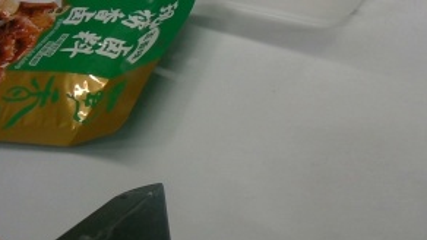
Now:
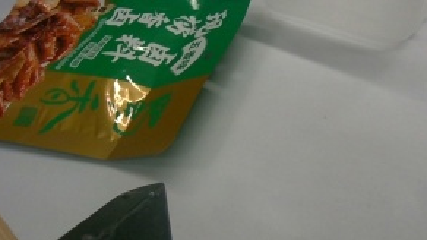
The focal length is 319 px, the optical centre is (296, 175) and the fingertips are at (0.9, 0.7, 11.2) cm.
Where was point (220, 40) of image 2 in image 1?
[170, 28]
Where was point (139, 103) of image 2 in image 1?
[98, 93]
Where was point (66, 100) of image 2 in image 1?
[27, 96]
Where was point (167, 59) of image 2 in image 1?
[124, 51]
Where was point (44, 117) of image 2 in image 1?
[7, 114]
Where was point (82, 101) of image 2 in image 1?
[43, 96]
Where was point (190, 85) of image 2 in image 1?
[143, 71]
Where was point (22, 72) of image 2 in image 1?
out of view
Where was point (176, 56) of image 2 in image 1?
[132, 47]
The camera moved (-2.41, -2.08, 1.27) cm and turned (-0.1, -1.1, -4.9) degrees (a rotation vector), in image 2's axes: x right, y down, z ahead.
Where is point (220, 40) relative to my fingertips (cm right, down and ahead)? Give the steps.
Match in image 1: (170, 28)
Lens distortion: small
Without the rotation = (170, 28) rotated by (0.1, 1.1, 4.9) degrees = (190, 18)
Disparity in x = 190 − 220 = -30 px
Pixels from centre = 190 − 296 = -106 px
Depth = (focal length × move right − pixels from centre × move ahead) ÷ disparity = (319 × (-2.41) − (-106) × 1.27) ÷ (-30) = (-768.79 − (-134.62)) ÷ (-30) = -634.17 ÷ (-30) = 21.1 cm
Right of the camera = (x − centre x) × depth ÷ focal length = (220 − 296) × 21.1 ÷ 319 = -5.0 cm
Down from the camera = (y − centre y) × depth ÷ focal length = (40 − 175) × 21.1 ÷ 319 = -8.9 cm
Offset = (right, down, depth) − fingertips = (-5.0, -8.9, 21.1) − (0.9, 0.7, 11.2) = (-5.9, -9.6, 9.9) cm
Between the fingers? no
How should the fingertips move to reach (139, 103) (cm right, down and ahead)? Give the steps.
Match in image 1: (98, 93)
Lens distortion: small
Without the rotation = (98, 93) rotated by (0.1, 1.1, 4.9) degrees = (114, 77)
Disparity in y = 77 − 103 = -26 px
Pixels from centre = 77 − 175 = -98 px
Depth = (focal length × move down − pixels from centre × move ahead) ÷ disparity = (319 × (-2.08) − (-98) × 1.27) ÷ (-26) = (-663.52 − (-124.46)) ÷ (-26) = -539.06 ÷ (-26) = 20.7 cm
Right of the camera = (x − centre x) × depth ÷ focal length = (139 − 296) × 20.7 ÷ 319 = -10.2 cm
Down from the camera = (y − centre y) × depth ÷ focal length = (103 − 175) × 20.7 ÷ 319 = -4.7 cm
Offset = (right, down, depth) − fingertips = (-10.2, -4.7, 20.7) − (0.9, 0.7, 11.2) = (-11.1, -5.4, 9.5) cm
Between the fingers? no
